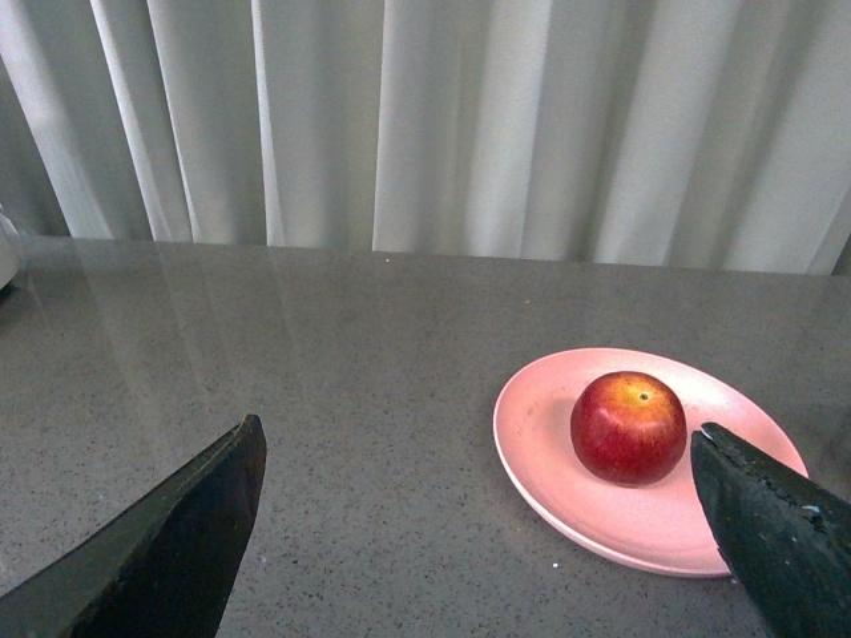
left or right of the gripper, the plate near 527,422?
right
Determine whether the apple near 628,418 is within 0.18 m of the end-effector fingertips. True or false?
false
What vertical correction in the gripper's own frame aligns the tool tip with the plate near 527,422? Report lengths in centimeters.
down 21.7
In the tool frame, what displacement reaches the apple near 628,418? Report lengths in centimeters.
right 13.0, then down 16.4, then forward 20.2
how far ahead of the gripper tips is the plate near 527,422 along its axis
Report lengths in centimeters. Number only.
26.1
